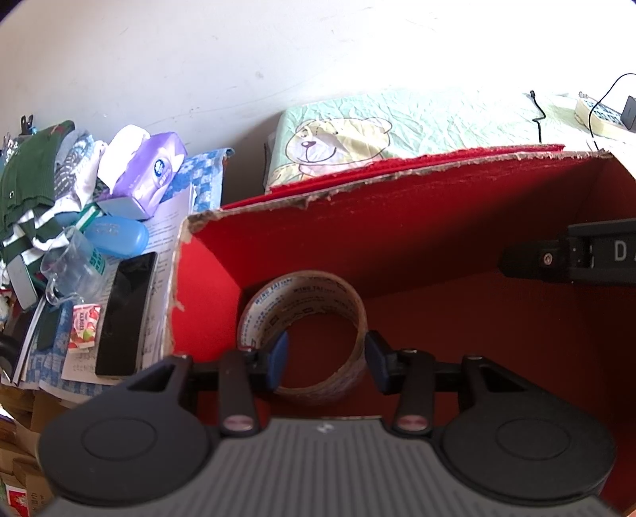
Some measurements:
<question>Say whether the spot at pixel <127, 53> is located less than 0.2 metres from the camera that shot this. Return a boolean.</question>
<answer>False</answer>
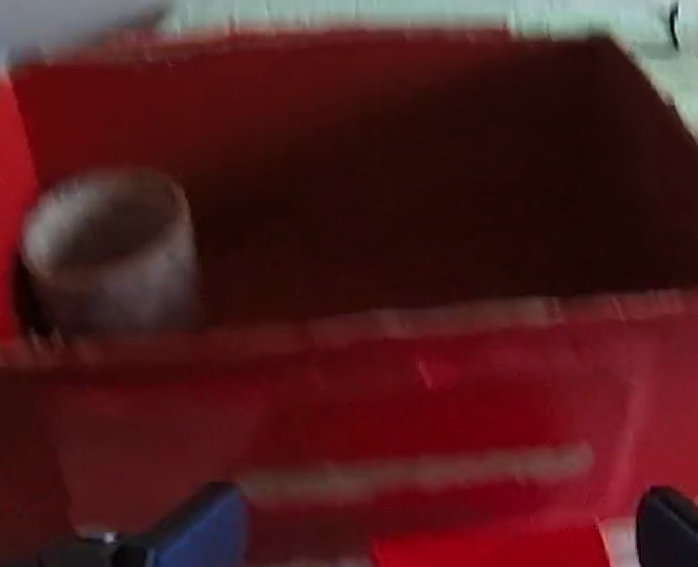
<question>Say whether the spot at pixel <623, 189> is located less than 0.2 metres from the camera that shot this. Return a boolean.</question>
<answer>False</answer>
